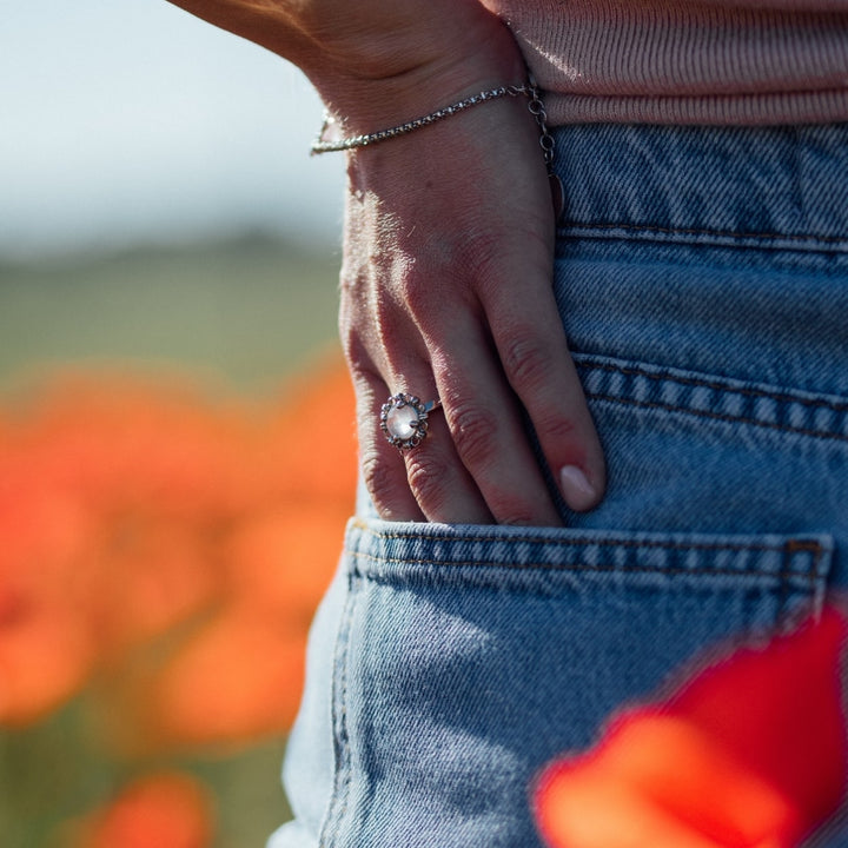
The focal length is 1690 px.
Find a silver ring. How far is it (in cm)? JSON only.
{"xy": [405, 419], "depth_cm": 49.1}
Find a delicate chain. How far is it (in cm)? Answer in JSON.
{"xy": [445, 113], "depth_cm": 48.2}
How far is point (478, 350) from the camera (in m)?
0.48
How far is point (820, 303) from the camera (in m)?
0.43
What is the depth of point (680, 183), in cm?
44.9
